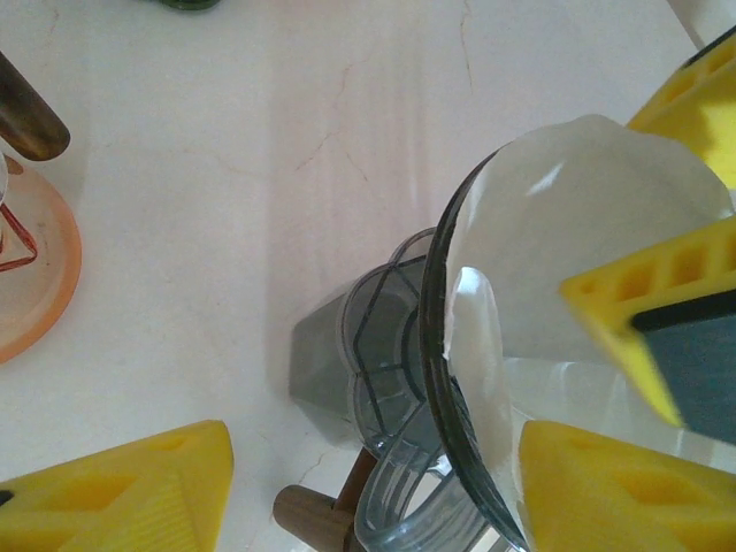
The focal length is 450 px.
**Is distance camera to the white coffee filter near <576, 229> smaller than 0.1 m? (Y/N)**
N

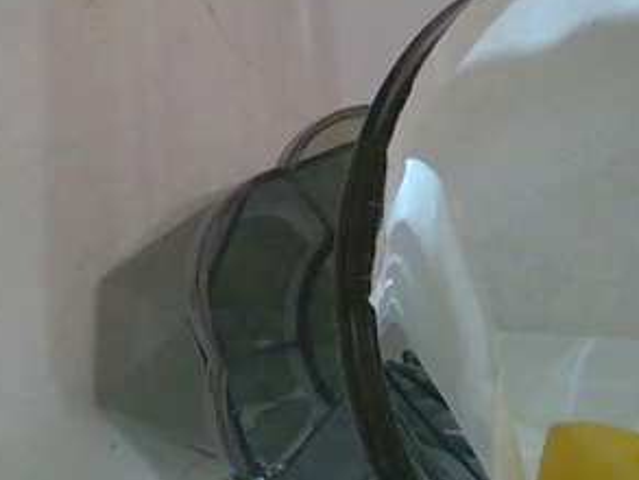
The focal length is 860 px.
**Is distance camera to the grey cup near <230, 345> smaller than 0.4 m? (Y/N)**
Y

